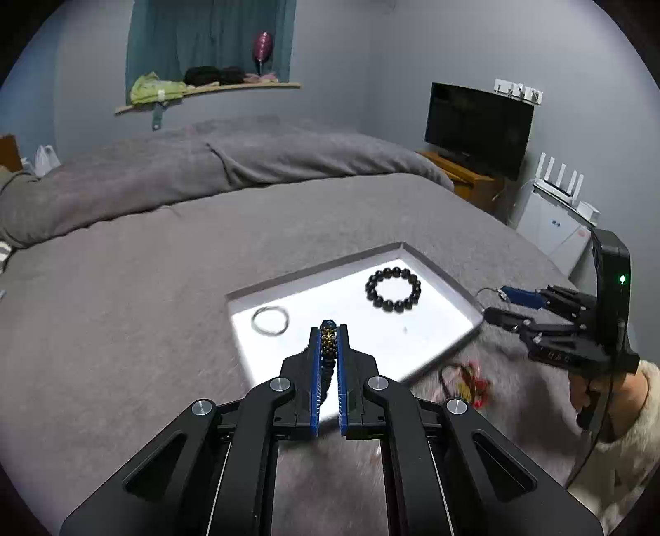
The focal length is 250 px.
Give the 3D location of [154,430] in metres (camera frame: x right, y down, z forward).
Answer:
(-0.184, 0.165, 0.179)

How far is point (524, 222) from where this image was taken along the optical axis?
969 mm

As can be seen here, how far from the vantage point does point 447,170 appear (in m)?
1.230

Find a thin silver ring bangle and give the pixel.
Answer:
(270, 320)

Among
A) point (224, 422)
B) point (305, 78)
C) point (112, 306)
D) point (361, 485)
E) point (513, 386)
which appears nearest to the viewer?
point (224, 422)

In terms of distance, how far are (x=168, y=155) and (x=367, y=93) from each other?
7.337 feet

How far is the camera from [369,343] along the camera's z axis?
293 millimetres

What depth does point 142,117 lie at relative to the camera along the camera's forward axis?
1319mm

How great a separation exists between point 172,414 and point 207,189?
573 millimetres

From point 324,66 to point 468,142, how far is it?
154.7 centimetres

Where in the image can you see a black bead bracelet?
(393,288)

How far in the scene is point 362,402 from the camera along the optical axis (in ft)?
0.242

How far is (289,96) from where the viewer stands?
1.846 m

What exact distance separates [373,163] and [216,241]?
0.559 m

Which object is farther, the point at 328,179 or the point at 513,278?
the point at 328,179

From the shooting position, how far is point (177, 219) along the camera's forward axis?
51.2cm

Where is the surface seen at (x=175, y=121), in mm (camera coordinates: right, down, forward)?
(-1256, -1231, 1505)

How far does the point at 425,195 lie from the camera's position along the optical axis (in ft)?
2.235

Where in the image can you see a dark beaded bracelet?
(328, 342)

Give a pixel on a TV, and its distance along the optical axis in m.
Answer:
(479,128), 1.079 m

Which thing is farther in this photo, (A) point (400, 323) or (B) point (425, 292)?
(B) point (425, 292)

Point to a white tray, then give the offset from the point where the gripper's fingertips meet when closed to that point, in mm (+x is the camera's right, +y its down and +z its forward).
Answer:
[450, 284], offset (177, -17, 214)
